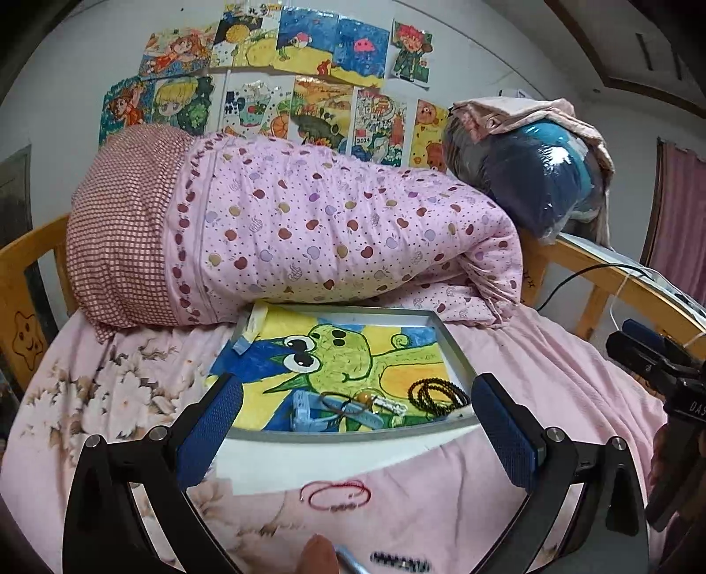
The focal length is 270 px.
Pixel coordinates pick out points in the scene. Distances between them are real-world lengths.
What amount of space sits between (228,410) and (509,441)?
105 mm

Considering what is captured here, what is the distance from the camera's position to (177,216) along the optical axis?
0.333 meters

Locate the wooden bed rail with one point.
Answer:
(618,274)

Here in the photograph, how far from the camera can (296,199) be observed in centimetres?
40.3

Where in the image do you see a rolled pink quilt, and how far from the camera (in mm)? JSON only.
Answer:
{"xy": [309, 230], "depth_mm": 390}

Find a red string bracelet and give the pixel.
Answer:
[338, 495]

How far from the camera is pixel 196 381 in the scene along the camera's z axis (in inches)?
12.01

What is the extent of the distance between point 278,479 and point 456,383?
29.0 centimetres

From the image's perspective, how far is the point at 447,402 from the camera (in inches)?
13.70

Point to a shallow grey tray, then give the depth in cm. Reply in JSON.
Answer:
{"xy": [455, 349], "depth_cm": 42.0}

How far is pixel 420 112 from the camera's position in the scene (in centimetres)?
106.2

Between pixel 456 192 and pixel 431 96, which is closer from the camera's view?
pixel 456 192

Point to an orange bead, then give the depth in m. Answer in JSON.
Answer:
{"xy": [364, 398], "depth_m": 0.324}

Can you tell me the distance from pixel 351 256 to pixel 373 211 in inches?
3.55

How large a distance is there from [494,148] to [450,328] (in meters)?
0.458

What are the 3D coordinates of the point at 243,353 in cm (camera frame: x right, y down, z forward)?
(-16.7, 8.4, 37.8)

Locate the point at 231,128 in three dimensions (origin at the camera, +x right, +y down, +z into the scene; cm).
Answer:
(-46.1, -63.6, 79.9)

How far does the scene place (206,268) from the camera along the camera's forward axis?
34.4 cm

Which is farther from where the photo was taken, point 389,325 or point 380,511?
point 389,325

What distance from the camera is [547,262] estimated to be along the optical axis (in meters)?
0.534

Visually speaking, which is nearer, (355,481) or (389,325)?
(355,481)

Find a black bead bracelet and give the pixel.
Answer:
[437, 395]

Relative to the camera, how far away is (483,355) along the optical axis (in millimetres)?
441
